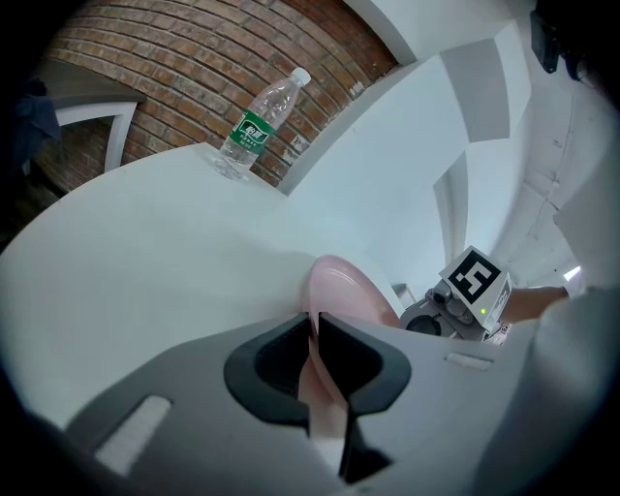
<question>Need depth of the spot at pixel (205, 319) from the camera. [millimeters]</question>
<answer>82 mm</answer>
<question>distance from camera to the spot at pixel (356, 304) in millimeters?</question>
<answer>242 mm</answer>
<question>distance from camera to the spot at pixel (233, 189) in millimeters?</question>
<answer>225 mm</answer>
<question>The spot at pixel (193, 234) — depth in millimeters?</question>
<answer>117 mm</answer>
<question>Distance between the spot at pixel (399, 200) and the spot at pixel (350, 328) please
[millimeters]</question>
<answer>575 mm</answer>
